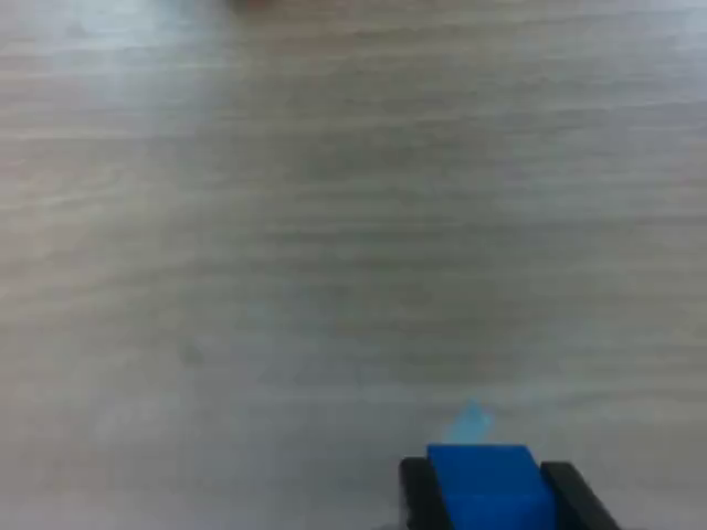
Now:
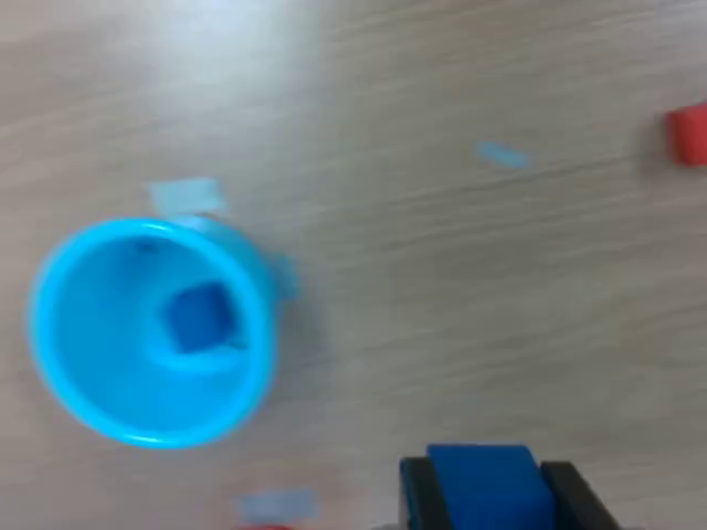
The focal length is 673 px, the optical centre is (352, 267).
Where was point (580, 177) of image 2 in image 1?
out of view
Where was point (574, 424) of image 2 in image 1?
[31, 436]
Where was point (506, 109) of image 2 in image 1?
out of view
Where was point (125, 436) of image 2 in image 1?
out of view
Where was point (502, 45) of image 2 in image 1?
out of view
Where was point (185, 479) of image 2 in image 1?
out of view
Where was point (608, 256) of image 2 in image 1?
[88, 148]
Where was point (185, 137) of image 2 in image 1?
out of view
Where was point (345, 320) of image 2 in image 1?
out of view
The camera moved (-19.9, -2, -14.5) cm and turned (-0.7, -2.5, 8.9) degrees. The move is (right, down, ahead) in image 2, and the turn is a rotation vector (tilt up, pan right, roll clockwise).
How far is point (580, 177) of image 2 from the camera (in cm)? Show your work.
In image 1: out of view, so can't triangulate
Estimated depth ≈ 33.3 cm
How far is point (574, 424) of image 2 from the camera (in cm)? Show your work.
In image 1: (31, 436)
Lens distortion: small
Without the rotation = (31, 436) rotated by (0.7, 2.5, -8.9) degrees = (96, 469)
Shift in x = 96 − 574 = -478 px
Pixels from centre = 96 − 352 = -256 px
Depth = (focal length × move right − pixels from centre × move ahead) ÷ shift = (673 × (-19.9) − (-256) × (-14.5)) ÷ (-478) = (-13392.7 − 3712) ÷ (-478) = -17104.7 ÷ (-478) = 35.8 cm
